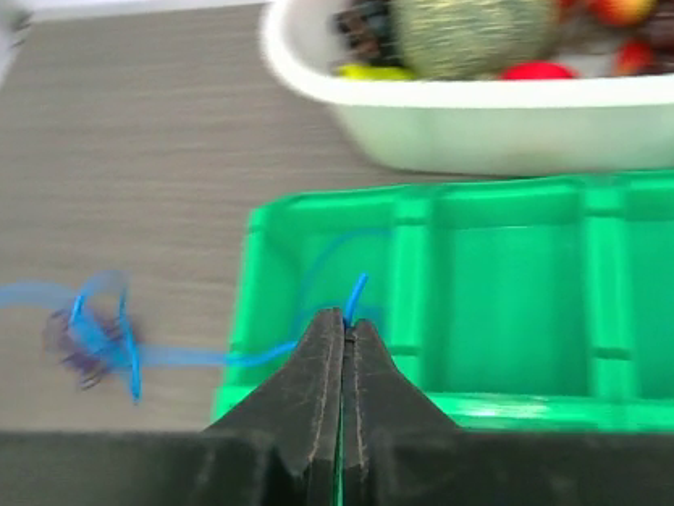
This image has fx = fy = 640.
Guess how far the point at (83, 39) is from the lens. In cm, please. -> I'd say 76.2 centimetres.
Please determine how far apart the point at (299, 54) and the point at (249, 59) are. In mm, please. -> roughly 215 millimetres
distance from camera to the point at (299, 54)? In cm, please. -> 45.7 centimetres.
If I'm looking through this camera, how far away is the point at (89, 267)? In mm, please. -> 605 millimetres or so.
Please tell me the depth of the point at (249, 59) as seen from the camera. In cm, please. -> Approximately 65.5 centimetres.
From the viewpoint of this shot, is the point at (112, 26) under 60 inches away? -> Yes.
